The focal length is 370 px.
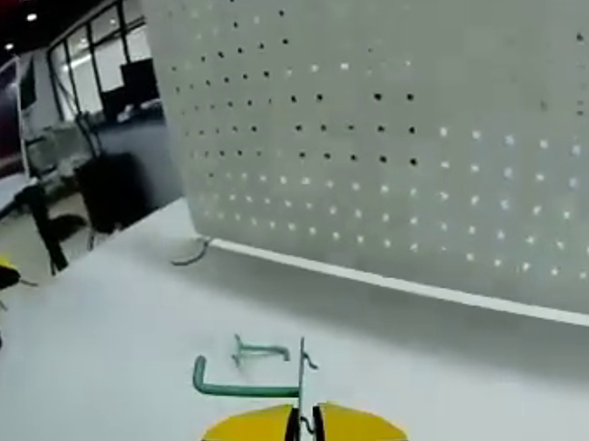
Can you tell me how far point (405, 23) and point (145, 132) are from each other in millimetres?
2333

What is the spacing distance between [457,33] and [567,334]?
10.05 inches

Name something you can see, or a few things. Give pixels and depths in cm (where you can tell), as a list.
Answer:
- pegboard (508, 84): 20.9 cm
- table (577, 431): 15.9 cm
- green hook (249, 389)

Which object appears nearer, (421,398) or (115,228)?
(421,398)

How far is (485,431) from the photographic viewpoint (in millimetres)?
187

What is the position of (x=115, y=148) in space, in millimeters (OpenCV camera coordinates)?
(-1330, -544, 2471)

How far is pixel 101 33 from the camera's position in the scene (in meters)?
4.576

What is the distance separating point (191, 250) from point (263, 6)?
314mm

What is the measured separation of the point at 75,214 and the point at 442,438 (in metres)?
3.606

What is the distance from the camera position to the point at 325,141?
31.4 centimetres

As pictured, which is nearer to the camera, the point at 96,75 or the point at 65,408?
the point at 65,408

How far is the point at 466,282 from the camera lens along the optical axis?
29.6 centimetres

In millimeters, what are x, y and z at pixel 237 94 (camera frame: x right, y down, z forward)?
(-56, -124, 343)

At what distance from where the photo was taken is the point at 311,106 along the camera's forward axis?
12.03 inches

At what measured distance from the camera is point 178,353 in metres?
0.303

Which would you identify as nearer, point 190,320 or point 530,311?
point 530,311

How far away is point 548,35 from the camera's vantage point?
0.176 meters

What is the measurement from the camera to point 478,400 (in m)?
0.211
